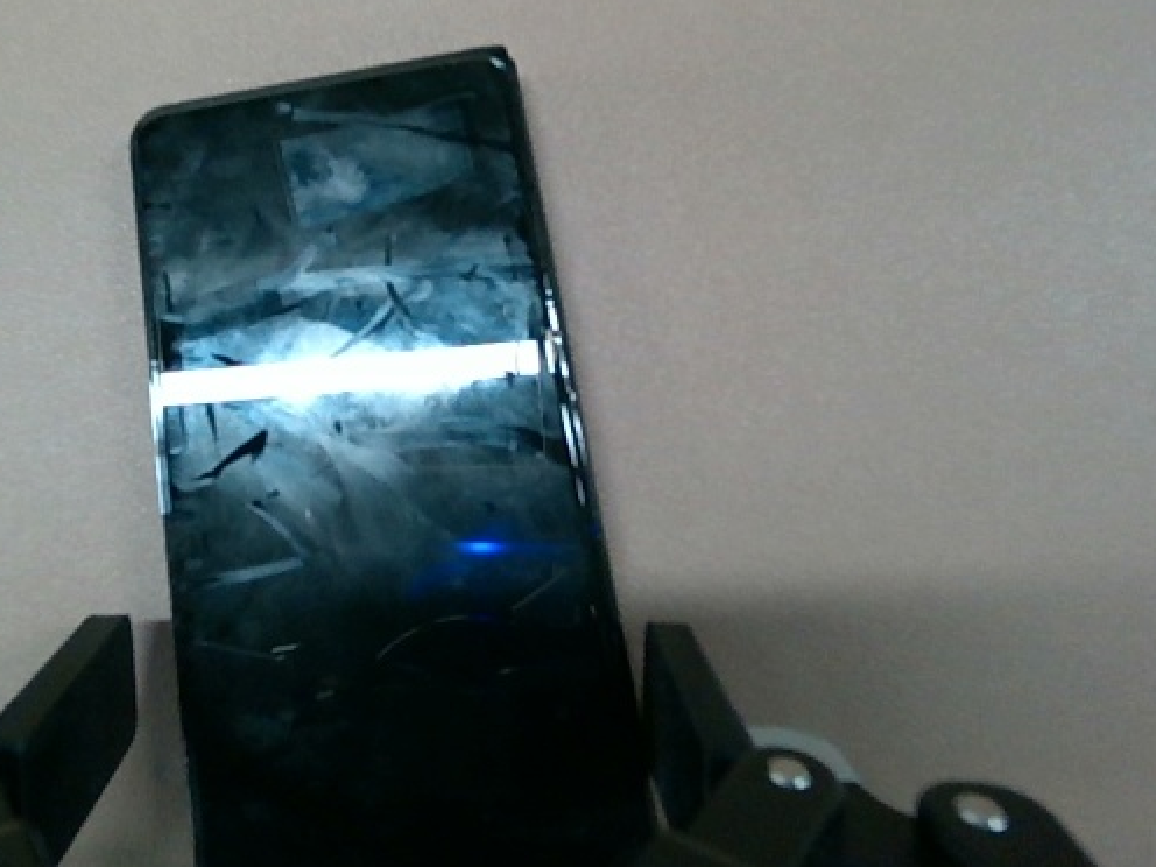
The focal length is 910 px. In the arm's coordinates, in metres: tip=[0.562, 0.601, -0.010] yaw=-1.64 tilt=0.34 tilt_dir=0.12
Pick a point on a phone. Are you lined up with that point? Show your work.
Phone: pixel (411, 700)
Where the gripper would land: (396, 646)
Offset right in the image ≈ 0.004 m
Offset up in the image ≈ -0.006 m
Image right, in the arm's axes = (cos(yaw), sin(yaw)) = (cos(-1.64), sin(-1.64)) = (-0.069, -0.998)
Image up, in the arm's axes = (-sin(yaw), cos(yaw)) = (0.998, -0.069)
Move = offset right × image right + offset up × image up = 0.004 × (-0.069, -0.998) + (-0.006) × (0.998, -0.069) = (-0.006, -0.004) m
Target = tip + move = (0.562, 0.601) + (-0.006, -0.004) = (0.556, 0.597) m
Distance to move = √((-0.006)² + (-0.004)²) = 0.007 m
Lined up (within 0.02 m)? 0.007 < 0.02, so yes
